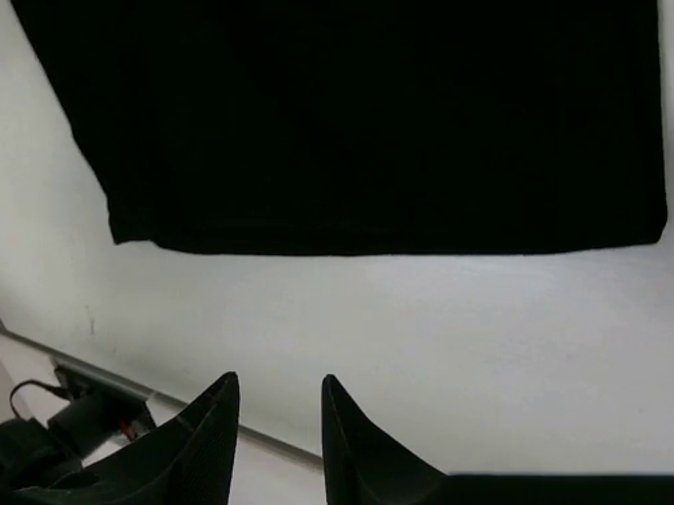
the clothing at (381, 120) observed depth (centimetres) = 22.0
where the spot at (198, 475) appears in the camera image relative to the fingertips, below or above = below
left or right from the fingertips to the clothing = right
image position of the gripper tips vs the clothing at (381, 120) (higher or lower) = lower
